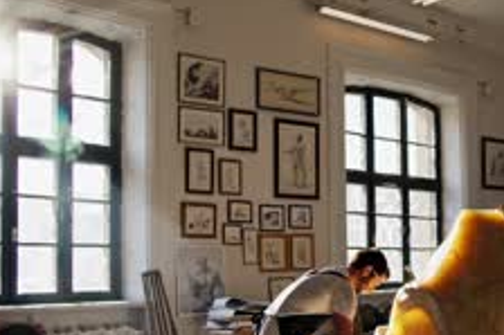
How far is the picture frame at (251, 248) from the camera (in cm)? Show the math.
Edge pixels: (249, 226), (250, 265)
Real span ~ 33.6 cm
Apparent span = sqrt((250 - 249)**2 + (265 - 226)**2) = 39 px
Focal length ~ 730 px
Depth = focal length * real span / apparent span = 730 * 33.6 / 39 = 628.9 cm
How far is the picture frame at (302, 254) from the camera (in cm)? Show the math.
Edge pixels: (302, 234), (302, 269)
Real span ~ 32.9 cm
Apparent span = 269 - 234 = 35 px
Depth = focal length * real span / apparent span = 730 * 32.9 / 35 = 686.2 cm
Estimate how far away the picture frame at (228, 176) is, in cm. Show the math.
Edge pixels: (230, 158), (230, 195)
Real span ~ 31.8 cm
Apparent span = 195 - 158 = 37 px
Depth = focal length * real span / apparent span = 730 * 31.8 / 37 = 627.4 cm
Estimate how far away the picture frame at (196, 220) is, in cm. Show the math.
Edge pixels: (180, 219), (217, 219)
Real span ~ 30.8 cm
Apparent span = 217 - 180 = 37 px
Depth = focal length * real span / apparent span = 730 * 30.8 / 37 = 607.7 cm
